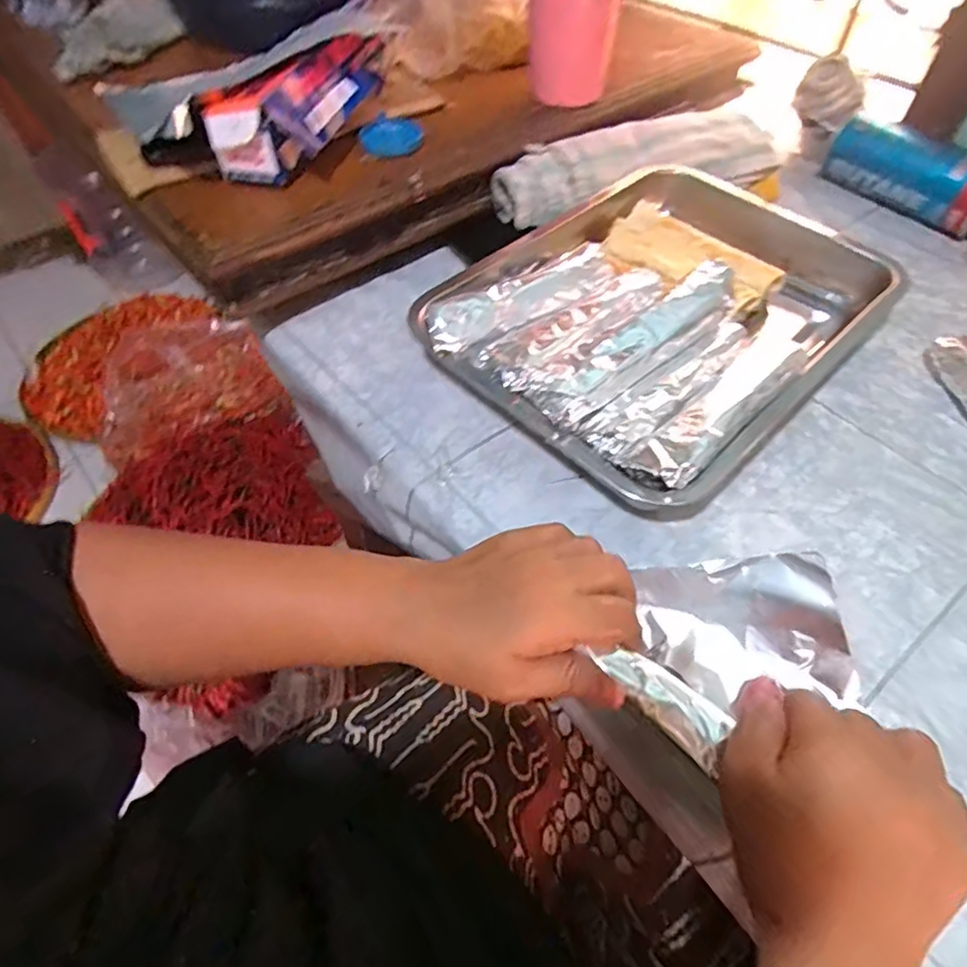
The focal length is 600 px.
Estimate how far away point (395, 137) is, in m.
0.53
